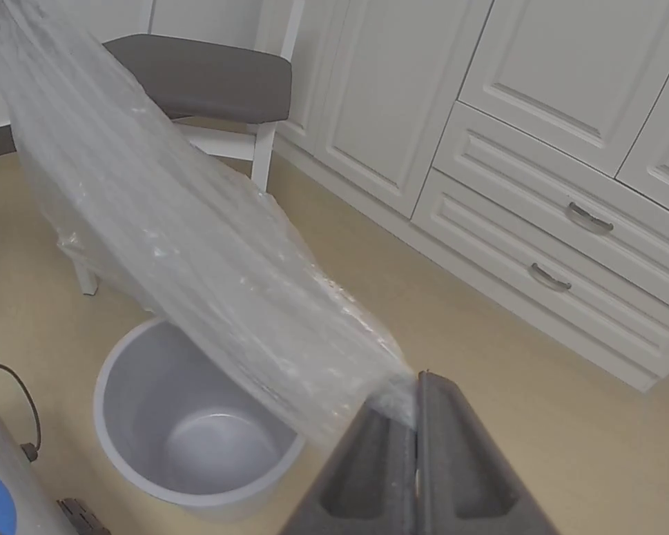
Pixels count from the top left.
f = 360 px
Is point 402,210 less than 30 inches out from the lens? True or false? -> false
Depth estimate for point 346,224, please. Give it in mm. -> 1060 millimetres
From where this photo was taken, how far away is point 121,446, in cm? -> 33.7 centimetres
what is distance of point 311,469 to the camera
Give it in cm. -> 55.6 centimetres
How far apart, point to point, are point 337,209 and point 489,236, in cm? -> 47.8 centimetres
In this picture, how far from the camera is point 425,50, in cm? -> 72.7 centimetres
